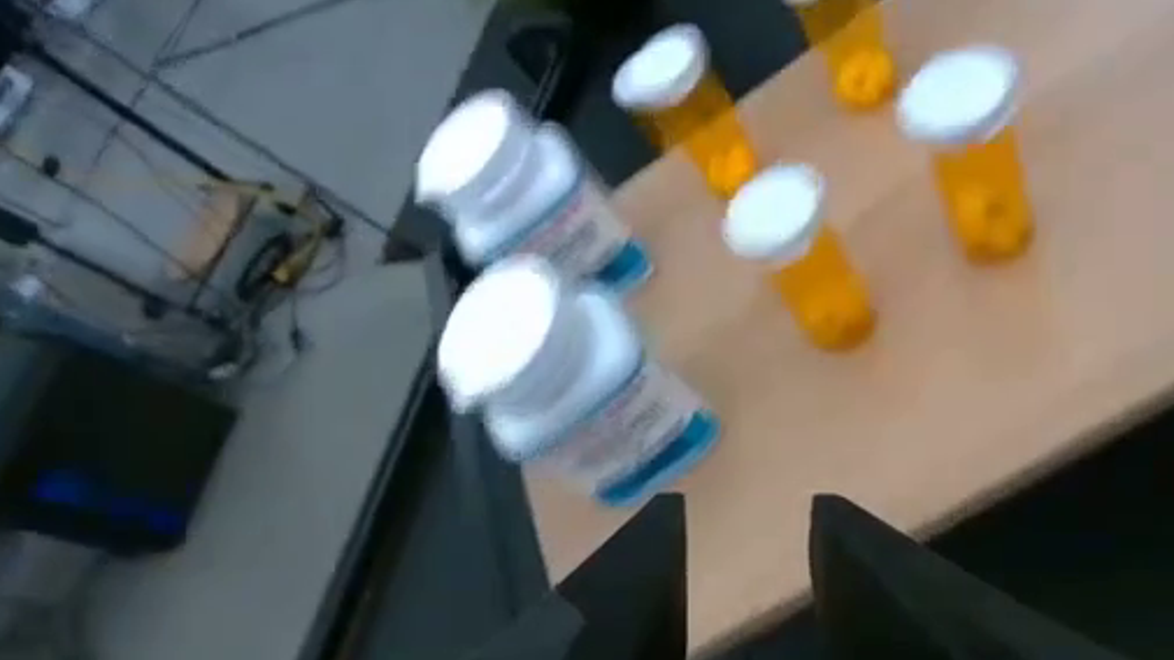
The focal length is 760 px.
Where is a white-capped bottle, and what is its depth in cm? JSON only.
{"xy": [593, 417], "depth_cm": 20.6}
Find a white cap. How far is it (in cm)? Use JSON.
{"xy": [956, 103], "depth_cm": 18.2}
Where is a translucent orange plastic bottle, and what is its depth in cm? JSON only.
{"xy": [775, 231], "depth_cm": 19.3}
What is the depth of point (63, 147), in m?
2.83
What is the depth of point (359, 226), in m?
2.38
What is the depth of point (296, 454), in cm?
204.1
